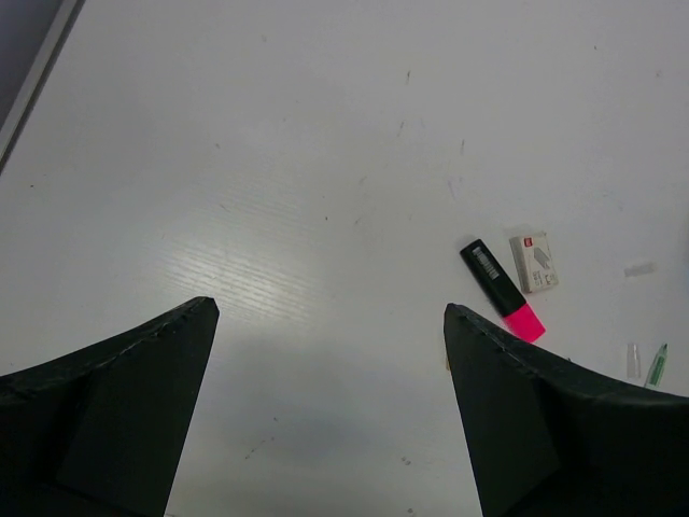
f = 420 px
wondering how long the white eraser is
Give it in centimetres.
Approximately 5.3 centimeters.
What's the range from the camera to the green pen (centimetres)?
Approximately 41.5 centimeters.
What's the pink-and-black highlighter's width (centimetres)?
Approximately 2.7 centimeters.
